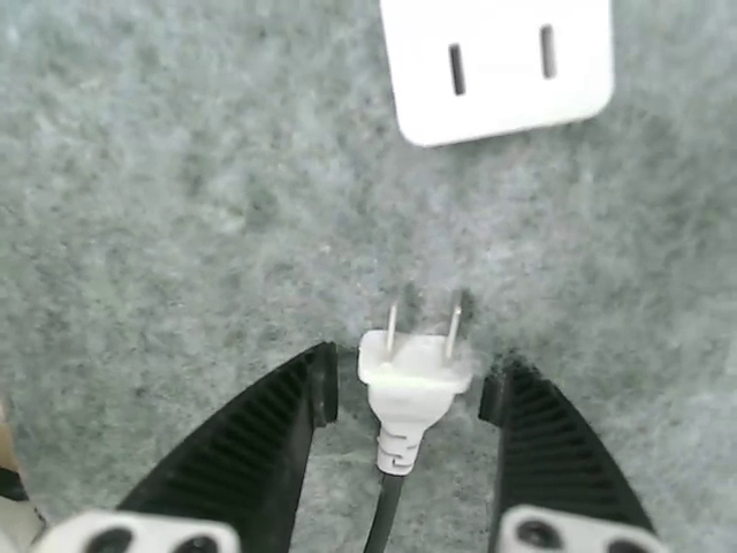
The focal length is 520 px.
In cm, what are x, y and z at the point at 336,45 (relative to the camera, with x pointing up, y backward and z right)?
(4.7, -10.7, -0.5)

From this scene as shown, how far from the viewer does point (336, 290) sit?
5.20 inches

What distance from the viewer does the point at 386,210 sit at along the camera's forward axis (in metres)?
0.123

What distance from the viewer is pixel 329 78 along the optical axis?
0.361 ft

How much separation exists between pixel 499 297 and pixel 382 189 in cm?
4.1

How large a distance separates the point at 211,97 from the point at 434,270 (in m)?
0.064

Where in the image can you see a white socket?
(498, 63)

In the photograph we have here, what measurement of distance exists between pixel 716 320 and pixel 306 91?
0.115m

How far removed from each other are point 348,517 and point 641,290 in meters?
0.109

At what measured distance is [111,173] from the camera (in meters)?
0.118

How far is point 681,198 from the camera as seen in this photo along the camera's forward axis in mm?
121

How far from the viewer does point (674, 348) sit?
13.6 centimetres

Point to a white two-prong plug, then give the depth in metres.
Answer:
(413, 366), 0.128 metres

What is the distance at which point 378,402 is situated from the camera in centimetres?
12.9

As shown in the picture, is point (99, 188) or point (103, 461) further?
point (103, 461)

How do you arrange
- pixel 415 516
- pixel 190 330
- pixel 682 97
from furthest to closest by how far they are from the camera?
pixel 415 516, pixel 190 330, pixel 682 97

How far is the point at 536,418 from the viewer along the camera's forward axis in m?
0.103

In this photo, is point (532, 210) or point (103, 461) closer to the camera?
point (532, 210)

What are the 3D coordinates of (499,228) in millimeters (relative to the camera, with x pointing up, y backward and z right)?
(11, -125, 32)
